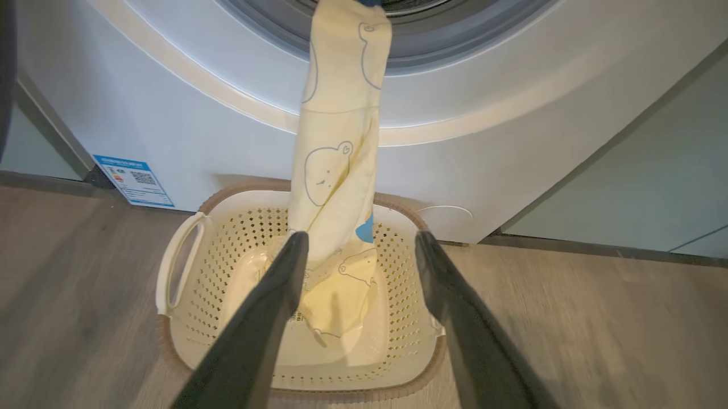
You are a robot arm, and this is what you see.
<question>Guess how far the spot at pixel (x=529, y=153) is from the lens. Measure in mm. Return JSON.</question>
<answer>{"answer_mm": 315}</answer>
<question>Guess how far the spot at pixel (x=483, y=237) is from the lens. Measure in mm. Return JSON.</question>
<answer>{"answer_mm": 498}</answer>
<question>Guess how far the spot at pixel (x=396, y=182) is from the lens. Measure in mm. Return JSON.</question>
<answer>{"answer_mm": 364}</answer>
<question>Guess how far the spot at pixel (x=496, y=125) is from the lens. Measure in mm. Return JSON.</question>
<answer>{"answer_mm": 283}</answer>
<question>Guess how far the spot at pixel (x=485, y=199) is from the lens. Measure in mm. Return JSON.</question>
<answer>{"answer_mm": 397}</answer>
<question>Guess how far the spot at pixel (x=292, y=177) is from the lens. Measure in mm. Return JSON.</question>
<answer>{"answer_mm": 308}</answer>
